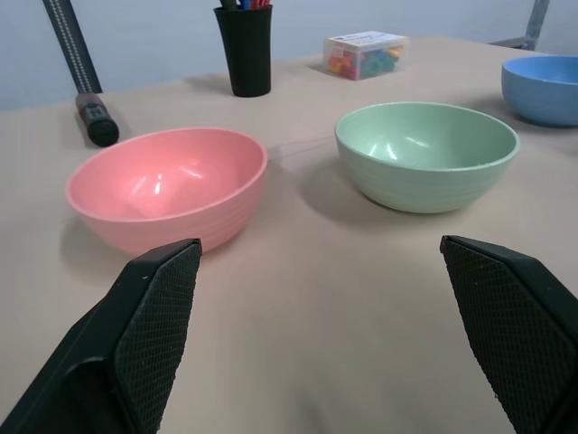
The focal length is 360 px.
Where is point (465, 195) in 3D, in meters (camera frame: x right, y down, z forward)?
(0.126, -0.017, 0.254)

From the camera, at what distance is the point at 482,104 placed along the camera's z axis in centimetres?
48.6

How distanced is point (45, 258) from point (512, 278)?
0.309m

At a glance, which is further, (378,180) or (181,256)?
(378,180)

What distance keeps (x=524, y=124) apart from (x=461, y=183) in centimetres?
26.4

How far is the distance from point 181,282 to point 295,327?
0.132 m

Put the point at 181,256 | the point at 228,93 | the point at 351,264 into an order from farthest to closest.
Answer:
1. the point at 228,93
2. the point at 351,264
3. the point at 181,256

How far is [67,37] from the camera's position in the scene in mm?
717

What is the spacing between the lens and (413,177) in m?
0.243

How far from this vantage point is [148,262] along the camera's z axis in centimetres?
7.5

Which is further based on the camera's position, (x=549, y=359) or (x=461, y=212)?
(x=461, y=212)

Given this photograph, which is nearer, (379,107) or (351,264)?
(351,264)

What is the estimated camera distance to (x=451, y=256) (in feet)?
0.322

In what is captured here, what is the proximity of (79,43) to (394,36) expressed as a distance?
0.633 m

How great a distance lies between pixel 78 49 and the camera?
2.407 feet

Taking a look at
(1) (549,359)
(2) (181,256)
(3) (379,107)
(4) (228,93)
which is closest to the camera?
(1) (549,359)

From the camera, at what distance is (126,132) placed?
1.610 ft

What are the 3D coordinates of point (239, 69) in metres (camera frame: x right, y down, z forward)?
(-0.078, -0.235, 0.554)

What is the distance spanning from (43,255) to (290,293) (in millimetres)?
200

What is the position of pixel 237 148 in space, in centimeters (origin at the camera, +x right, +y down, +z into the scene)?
(-4.5, -6.0, 30.4)

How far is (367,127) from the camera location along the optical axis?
0.338 m

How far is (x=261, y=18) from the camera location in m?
0.508

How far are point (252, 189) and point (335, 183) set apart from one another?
113 mm
